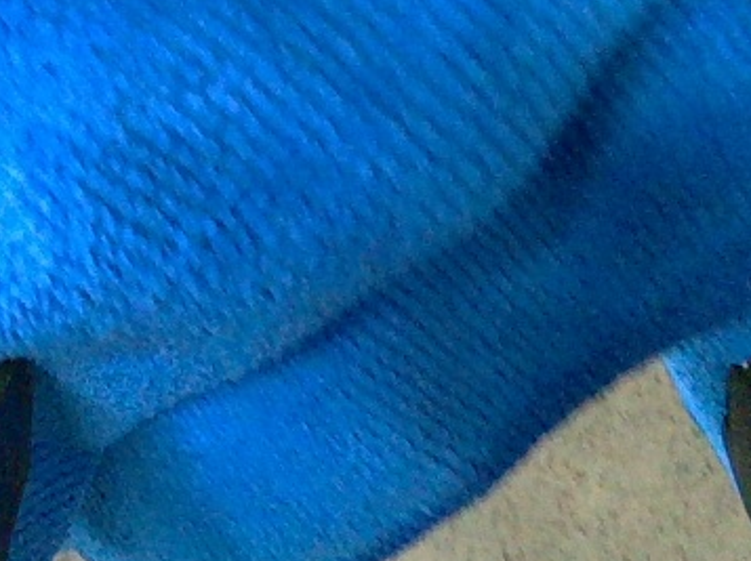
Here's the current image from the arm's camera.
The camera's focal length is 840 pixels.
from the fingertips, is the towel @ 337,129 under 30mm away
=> no
